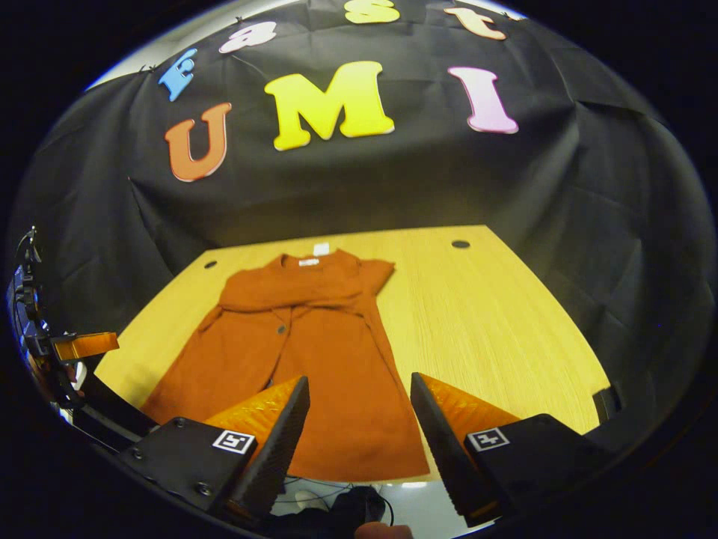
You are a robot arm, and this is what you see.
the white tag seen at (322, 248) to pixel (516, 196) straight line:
27.1in
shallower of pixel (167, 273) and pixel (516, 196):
pixel (516, 196)
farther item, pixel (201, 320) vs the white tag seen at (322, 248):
the white tag seen at (322, 248)
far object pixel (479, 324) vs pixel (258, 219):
pixel (258, 219)
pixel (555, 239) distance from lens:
25.7in
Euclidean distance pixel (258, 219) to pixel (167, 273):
21.9in
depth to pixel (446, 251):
25.0in
